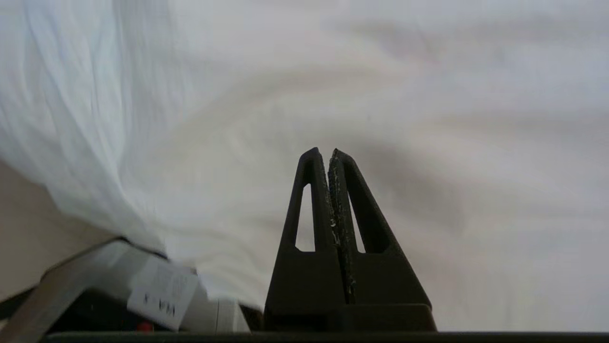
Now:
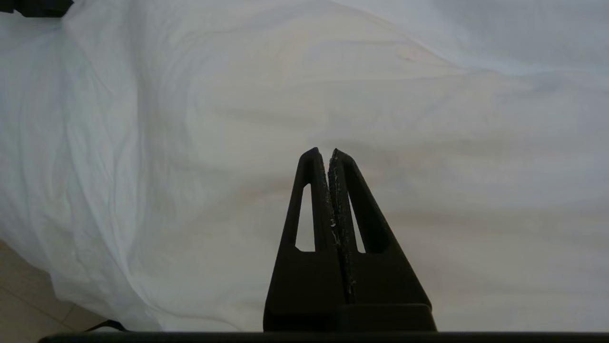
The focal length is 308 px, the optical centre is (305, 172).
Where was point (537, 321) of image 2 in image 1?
[590, 249]
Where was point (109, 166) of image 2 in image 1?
[88, 65]
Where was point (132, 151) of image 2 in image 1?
[113, 47]
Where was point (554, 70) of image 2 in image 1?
out of view
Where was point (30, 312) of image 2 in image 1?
[50, 227]
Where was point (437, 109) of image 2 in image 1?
out of view
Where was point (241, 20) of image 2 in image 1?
out of view
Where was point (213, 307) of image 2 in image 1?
[215, 224]
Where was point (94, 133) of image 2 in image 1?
[65, 24]
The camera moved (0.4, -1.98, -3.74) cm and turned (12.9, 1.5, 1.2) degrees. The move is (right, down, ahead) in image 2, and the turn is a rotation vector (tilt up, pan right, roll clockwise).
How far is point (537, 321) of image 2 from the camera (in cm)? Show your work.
In image 1: (590, 249)
Lens distortion: small
Corrected for the turn = (590, 249) rotated by (-12.9, -1.5, -1.2) degrees = (601, 319)
Parallax in x = 601 - 537 = 64 px
Pixels from centre = 601 - 305 = 296 px
Depth = (focal length * move right - pixels from centre * move ahead) / parallax = (308 * 0.4 - 296 * (-3.74)) / 64 = (123.2 - (-1107.04)) / 64 = 1230.24 / 64 = 19.2 cm
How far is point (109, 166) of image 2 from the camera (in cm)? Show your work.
In image 1: (88, 65)
Lens distortion: small
Corrected for the turn = (88, 65) rotated by (-12.9, -1.5, -1.2) degrees = (85, 141)
Parallax in y = 141 - 166 = -25 px
Pixels from centre = 141 - 172 = -31 px
Depth = (focal length * move down - pixels from centre * move ahead) / parallax = (308 * (-1.98) - (-31) * (-3.74)) / (-25) = (-609.84 - 115.94) / (-25) = -725.78 / (-25) = 29.0 cm
